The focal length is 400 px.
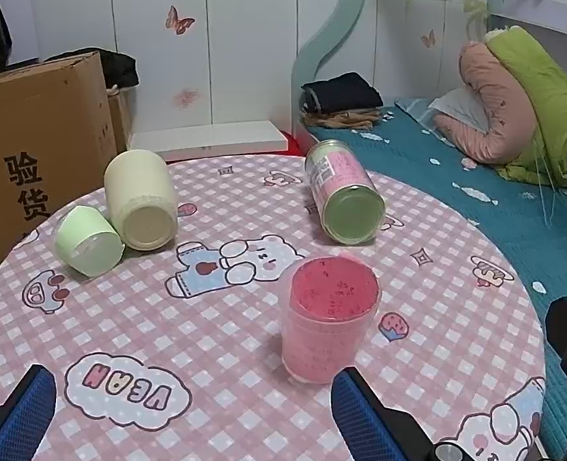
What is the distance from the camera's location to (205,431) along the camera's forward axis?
23.1 cm

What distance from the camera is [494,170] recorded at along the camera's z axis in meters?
1.432

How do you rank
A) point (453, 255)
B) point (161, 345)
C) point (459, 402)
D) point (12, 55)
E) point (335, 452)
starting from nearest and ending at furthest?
point (335, 452) → point (459, 402) → point (161, 345) → point (453, 255) → point (12, 55)

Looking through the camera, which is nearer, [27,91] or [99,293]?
[99,293]

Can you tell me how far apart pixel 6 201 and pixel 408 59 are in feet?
6.211

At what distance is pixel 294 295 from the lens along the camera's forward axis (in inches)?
10.09

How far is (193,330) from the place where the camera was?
30.9cm

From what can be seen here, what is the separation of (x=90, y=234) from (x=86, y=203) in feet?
0.588

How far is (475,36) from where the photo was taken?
1.864 metres

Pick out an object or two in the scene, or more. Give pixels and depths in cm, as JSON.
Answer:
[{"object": "pink-labelled green-bottomed can", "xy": [343, 199], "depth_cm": 39.5}, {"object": "bunk bed", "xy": [519, 209], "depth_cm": 117.3}, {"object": "pink checked cloth", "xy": [232, 431], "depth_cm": 23.4}, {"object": "cream jar", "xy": [139, 209], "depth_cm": 36.1}, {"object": "translucent pink cup", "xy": [327, 327], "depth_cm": 23.5}, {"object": "light green cup", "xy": [89, 250], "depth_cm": 33.7}]

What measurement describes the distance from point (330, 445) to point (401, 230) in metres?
0.284

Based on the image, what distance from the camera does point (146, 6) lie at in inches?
56.85

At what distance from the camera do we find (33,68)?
37.37 inches

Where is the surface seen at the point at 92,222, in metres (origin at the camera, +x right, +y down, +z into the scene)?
(-0.177, -0.009, 0.345)

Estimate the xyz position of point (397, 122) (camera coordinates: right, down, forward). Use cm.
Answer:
(55.0, -50.6, 179.7)

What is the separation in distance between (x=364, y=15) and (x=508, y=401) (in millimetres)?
1851

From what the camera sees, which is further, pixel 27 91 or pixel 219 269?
pixel 27 91

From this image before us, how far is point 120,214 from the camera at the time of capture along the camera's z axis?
361 millimetres
